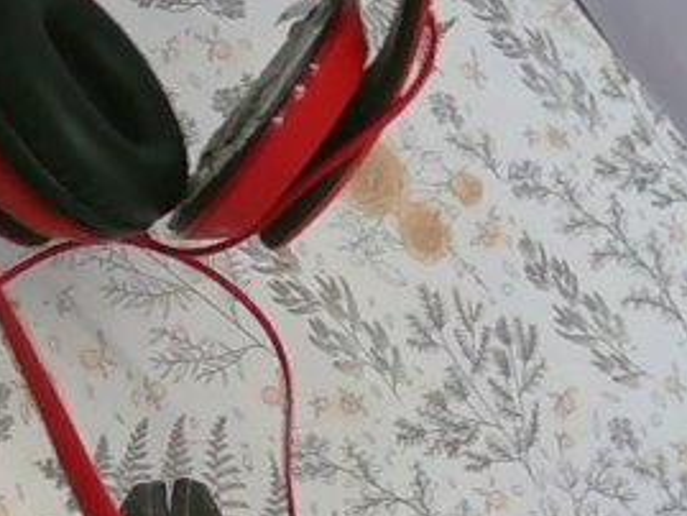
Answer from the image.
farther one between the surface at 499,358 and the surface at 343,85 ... the surface at 499,358
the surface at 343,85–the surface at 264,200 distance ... 4 cm
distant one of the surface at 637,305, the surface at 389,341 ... the surface at 637,305
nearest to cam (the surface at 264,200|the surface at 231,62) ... the surface at 264,200
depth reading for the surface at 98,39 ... 31 cm
